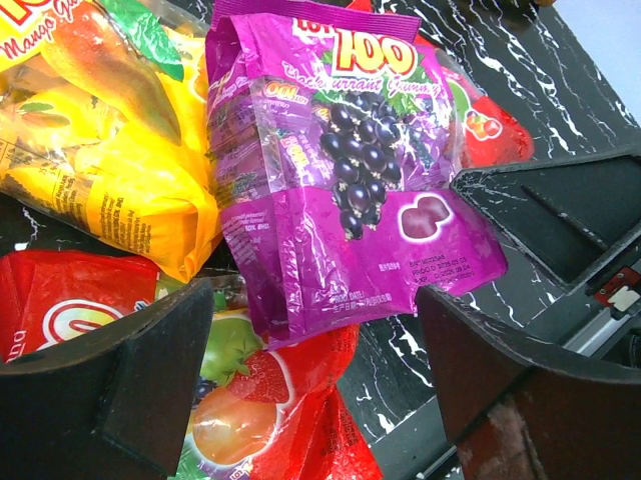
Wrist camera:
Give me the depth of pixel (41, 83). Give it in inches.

6.6 inches

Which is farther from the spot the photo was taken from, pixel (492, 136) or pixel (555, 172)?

pixel (492, 136)

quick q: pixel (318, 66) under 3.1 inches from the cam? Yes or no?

no

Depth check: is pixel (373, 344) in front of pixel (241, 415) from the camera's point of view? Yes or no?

no

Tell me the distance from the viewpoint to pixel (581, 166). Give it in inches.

6.7 inches

